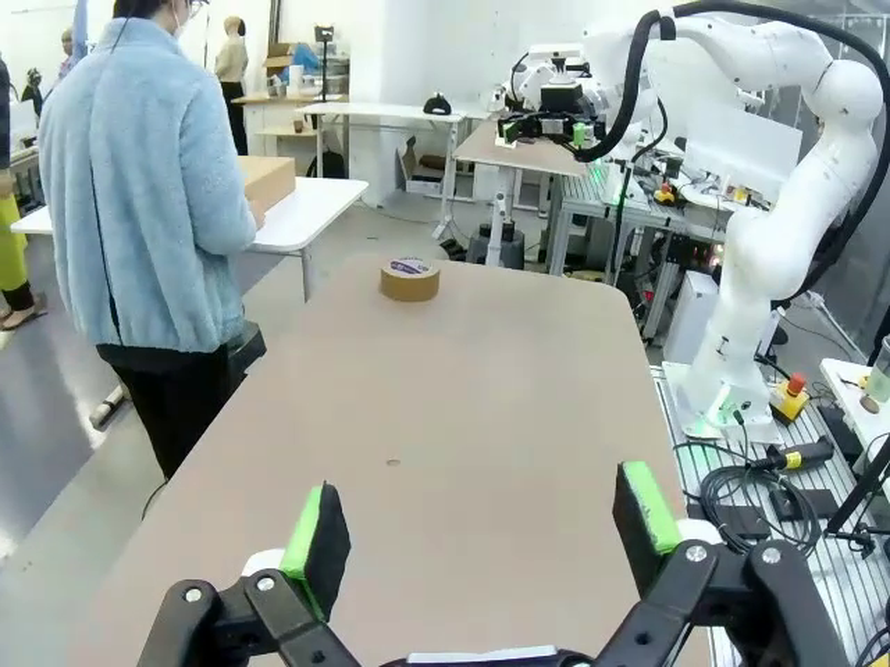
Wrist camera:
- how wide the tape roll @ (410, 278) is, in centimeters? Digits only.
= 10.5
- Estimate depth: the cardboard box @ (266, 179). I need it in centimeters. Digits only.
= 124.5
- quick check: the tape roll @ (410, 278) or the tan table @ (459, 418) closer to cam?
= tan table
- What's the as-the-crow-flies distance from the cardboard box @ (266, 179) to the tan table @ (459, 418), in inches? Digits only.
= 37.0
